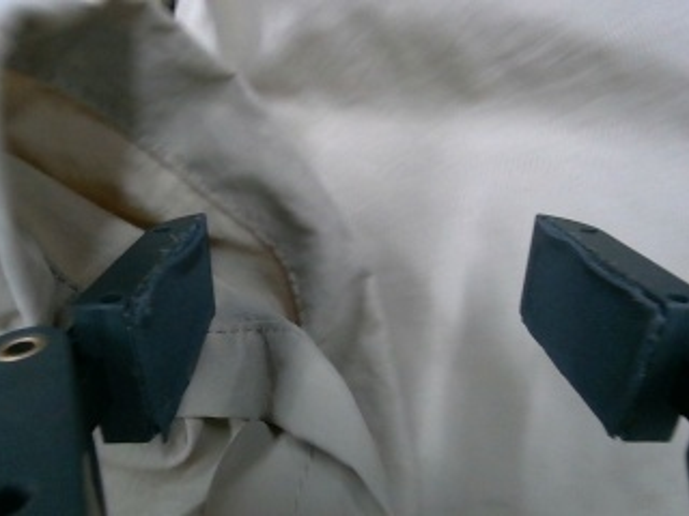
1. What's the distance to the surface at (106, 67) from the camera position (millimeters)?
119 millimeters or so.
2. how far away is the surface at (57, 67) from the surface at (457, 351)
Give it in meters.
Looks like 0.143 meters.
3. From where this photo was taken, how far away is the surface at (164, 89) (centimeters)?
Somewhere near 12.1 centimeters.
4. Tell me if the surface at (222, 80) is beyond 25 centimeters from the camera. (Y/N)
N
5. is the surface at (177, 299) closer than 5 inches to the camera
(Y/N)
Y
